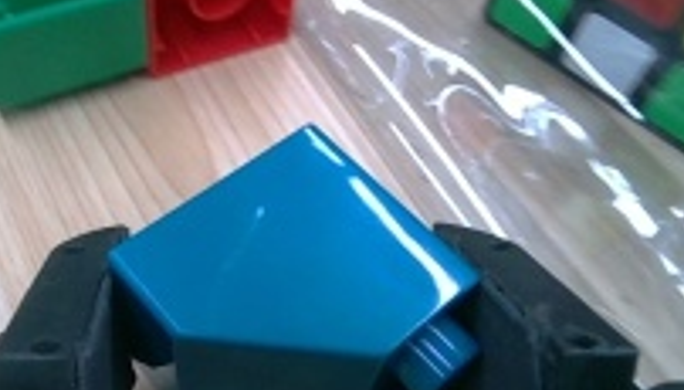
### What's the spatial distance between the blue sloped block at 289,296 and the surface at 52,93?
[1] 80 mm
[2] 56 mm
[1] 80 mm

### Tell me how far into the scene the blue sloped block at 289,296 sits, measured from the camera.
[1] 126 mm
[2] 28 mm
[3] 46 mm
[4] 76 mm
[4] 76 mm

### what's the real distance the surface at 76,49 to the surface at 286,235
[1] 140 mm
[2] 70 mm
[2] 70 mm

### What distance separates the surface at 76,49 from the camera?
[1] 128 mm
[2] 206 mm
[1] 128 mm

